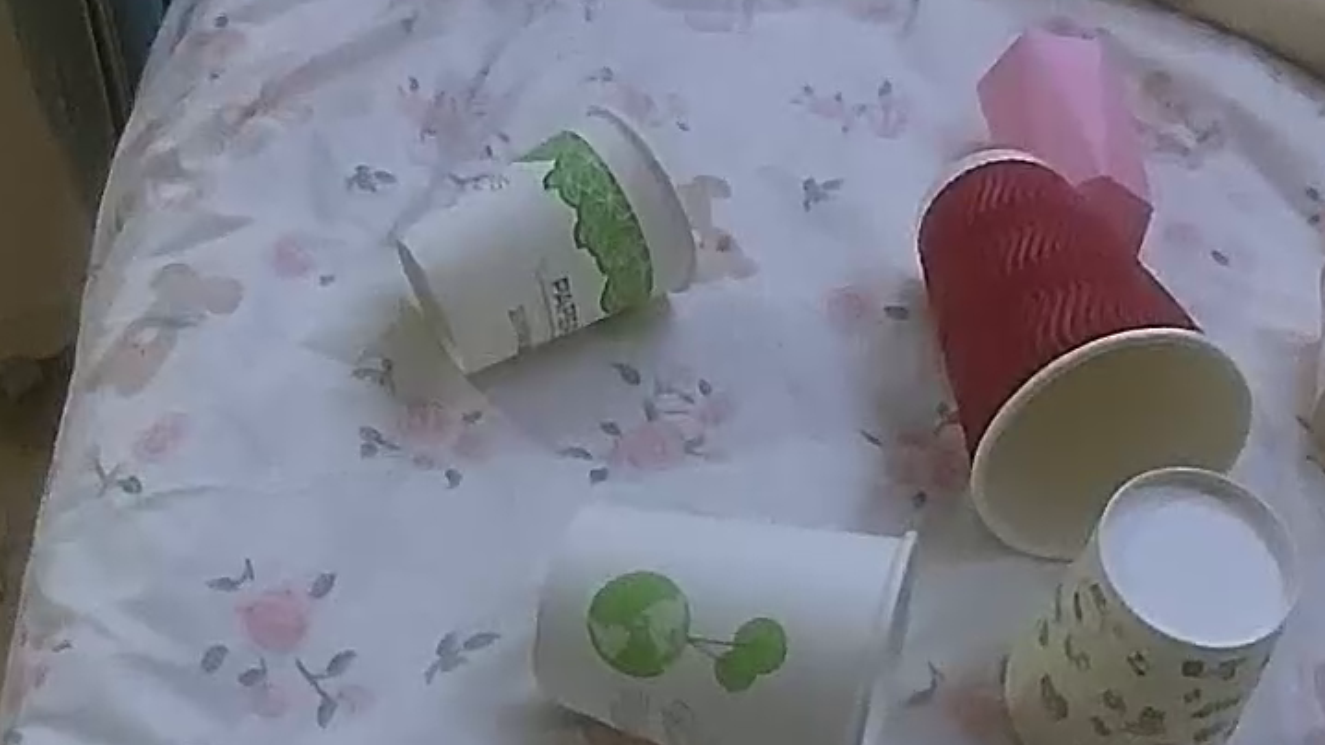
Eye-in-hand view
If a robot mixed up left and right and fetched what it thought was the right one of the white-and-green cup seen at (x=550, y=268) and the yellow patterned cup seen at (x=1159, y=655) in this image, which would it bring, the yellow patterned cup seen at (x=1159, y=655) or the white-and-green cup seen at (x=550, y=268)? the white-and-green cup
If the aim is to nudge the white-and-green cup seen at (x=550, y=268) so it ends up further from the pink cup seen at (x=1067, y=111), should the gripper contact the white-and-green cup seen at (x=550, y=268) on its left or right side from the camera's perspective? right
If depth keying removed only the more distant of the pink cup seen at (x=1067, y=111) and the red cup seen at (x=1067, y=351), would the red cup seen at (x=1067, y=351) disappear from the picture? no
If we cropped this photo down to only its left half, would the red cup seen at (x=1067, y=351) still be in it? no
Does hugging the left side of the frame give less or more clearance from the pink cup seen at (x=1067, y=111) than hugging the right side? more
